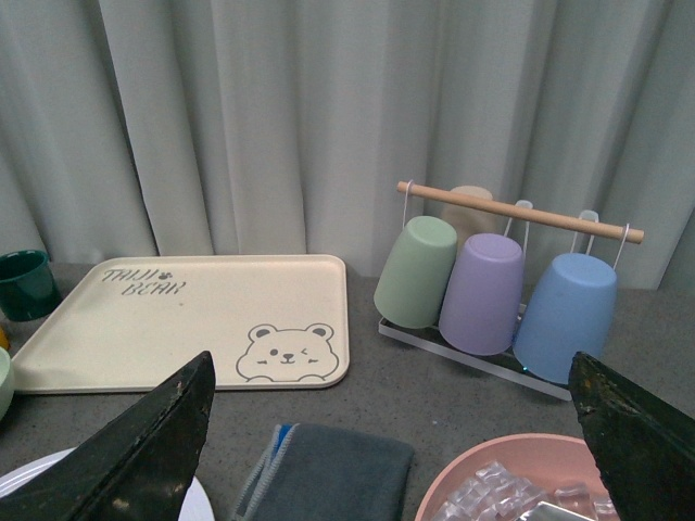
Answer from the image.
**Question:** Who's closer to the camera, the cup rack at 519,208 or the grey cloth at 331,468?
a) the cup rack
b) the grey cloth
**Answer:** b)

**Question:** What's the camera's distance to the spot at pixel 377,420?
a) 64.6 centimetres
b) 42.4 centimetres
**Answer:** b)

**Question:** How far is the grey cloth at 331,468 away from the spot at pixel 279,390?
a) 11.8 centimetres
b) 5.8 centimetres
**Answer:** a)

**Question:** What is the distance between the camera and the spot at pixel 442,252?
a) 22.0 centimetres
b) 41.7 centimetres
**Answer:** b)

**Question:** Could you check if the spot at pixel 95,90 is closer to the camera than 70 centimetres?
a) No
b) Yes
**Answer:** b)

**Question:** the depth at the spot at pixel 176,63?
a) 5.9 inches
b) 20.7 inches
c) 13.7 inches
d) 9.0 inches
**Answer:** b)

